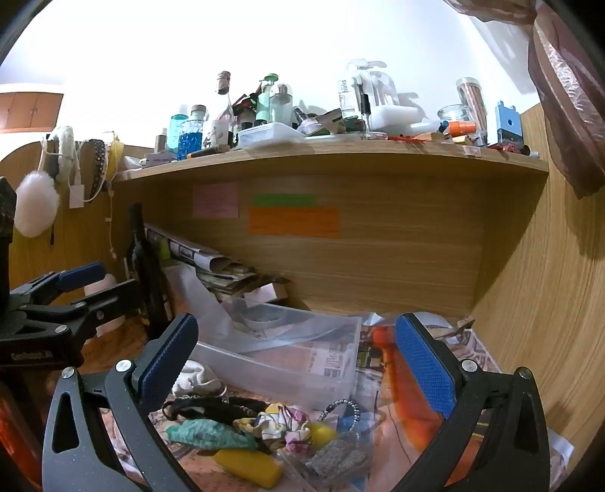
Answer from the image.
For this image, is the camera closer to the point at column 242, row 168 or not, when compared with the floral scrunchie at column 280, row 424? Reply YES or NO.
NO.
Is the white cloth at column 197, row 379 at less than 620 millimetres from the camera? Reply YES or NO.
YES.
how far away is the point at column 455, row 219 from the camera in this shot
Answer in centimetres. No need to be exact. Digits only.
39
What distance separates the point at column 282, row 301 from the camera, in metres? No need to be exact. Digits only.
0.51
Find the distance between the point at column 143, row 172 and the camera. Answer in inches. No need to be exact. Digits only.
13
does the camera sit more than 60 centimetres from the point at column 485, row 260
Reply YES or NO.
NO.
